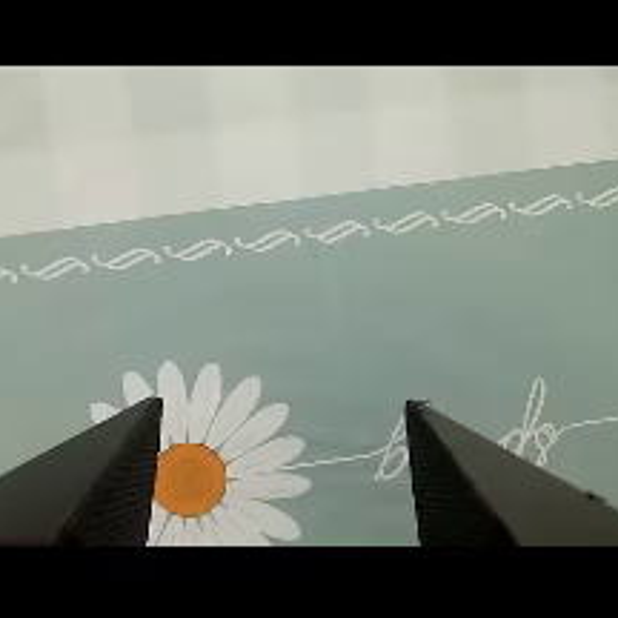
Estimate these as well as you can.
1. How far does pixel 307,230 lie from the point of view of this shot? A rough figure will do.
35 cm.
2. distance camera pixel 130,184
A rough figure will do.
34 cm.
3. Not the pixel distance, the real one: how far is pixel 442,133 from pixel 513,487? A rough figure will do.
29 cm.
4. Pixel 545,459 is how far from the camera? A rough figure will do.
36 cm.
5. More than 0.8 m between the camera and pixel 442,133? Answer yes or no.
No.
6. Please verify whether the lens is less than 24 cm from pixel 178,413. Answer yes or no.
No.
